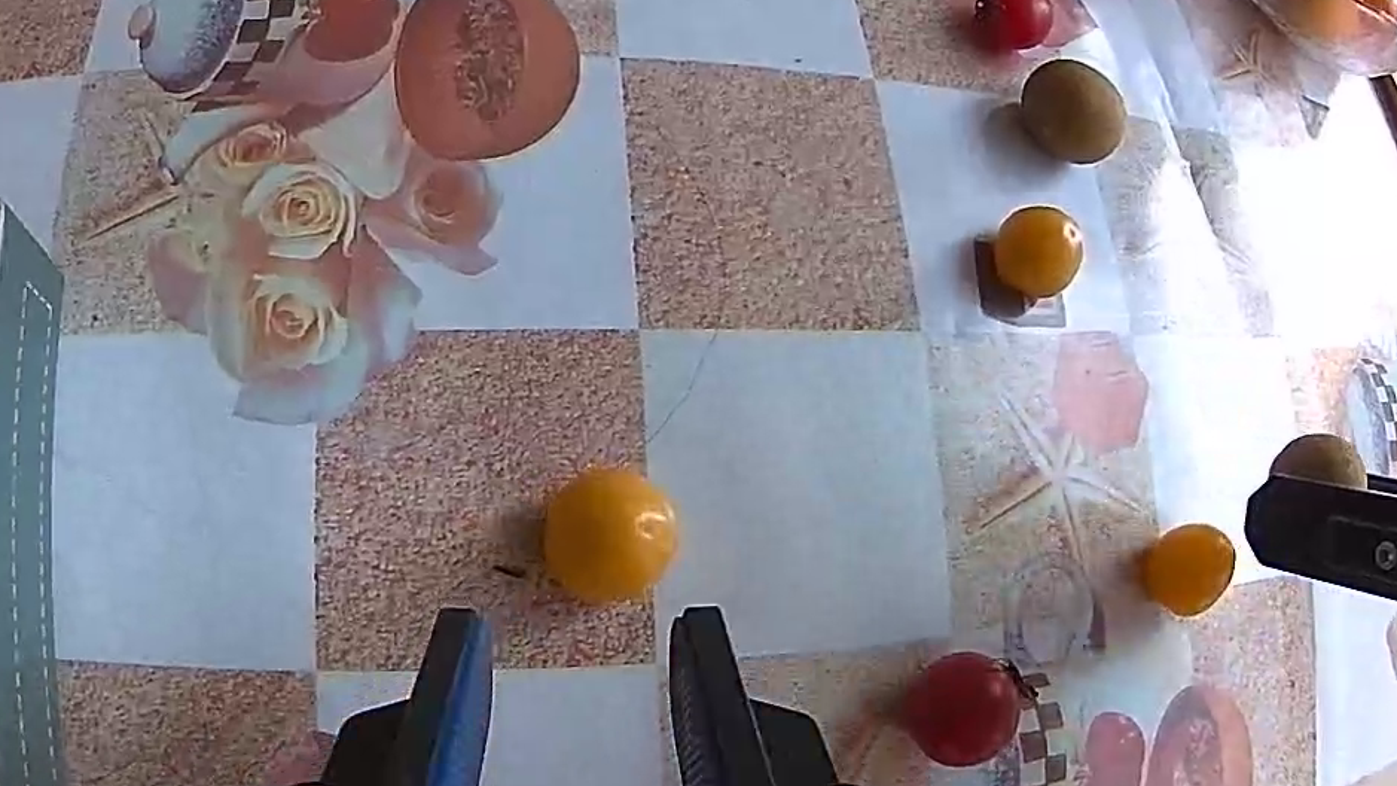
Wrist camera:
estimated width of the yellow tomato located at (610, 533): 25 mm
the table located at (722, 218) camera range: 195 mm
